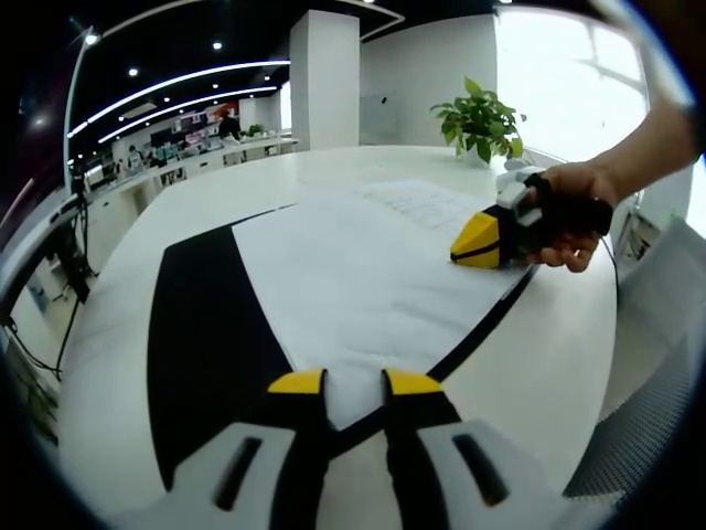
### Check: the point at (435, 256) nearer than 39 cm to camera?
Yes.

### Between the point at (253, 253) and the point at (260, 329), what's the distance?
Around 11.0 cm.

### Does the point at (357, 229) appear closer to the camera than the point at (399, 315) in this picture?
No.

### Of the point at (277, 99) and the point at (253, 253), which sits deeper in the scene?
The point at (277, 99).

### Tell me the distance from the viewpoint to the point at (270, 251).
Around 23.5 cm.

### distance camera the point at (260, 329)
Around 15.1 cm.

